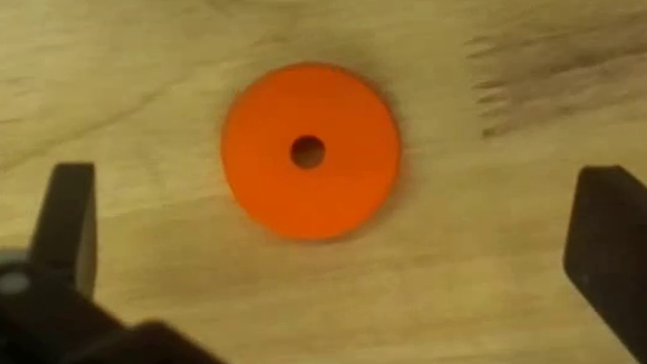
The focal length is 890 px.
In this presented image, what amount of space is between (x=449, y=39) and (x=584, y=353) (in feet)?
0.238

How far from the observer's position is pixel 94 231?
0.470ft

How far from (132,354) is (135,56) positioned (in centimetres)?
11.3

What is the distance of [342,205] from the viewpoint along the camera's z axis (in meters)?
0.194

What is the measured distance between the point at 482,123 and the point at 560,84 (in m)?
0.018

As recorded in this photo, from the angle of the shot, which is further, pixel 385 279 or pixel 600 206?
pixel 385 279

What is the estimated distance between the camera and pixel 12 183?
196 millimetres

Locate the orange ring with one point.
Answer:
(310, 195)

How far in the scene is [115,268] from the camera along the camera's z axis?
199 mm

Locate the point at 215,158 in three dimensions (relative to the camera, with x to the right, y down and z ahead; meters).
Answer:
(-0.024, -0.005, 0.198)

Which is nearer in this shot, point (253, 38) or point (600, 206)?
point (600, 206)

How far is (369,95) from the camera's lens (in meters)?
0.192

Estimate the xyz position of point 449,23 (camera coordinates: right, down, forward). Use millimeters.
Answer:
(27, -34, 197)

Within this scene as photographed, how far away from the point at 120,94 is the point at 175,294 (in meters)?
0.047

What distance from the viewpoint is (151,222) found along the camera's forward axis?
0.198 metres

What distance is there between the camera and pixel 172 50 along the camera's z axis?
19.5 centimetres

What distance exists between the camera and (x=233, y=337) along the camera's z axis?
0.663 ft
